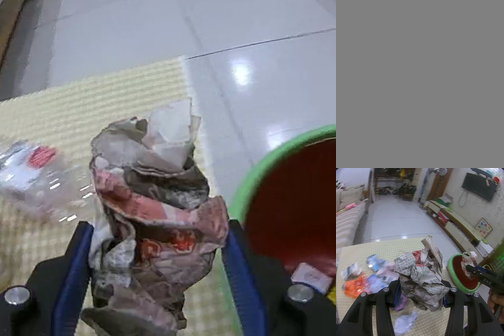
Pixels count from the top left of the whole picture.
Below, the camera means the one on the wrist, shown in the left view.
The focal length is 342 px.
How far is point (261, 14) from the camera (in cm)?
122.8
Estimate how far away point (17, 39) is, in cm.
150.0
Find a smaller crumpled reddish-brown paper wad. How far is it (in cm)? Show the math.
Pixel: (155, 234)
Edges: (104, 230), (225, 236)
Size in the image = √((225 - 104)² + (236 - 230)²) = 121 px
Actual size ≈ 3.9 cm
Depth = focal length · actual size / size in the image = 342 · 3.9 / 121 = 11.0 cm
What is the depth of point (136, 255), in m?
0.100
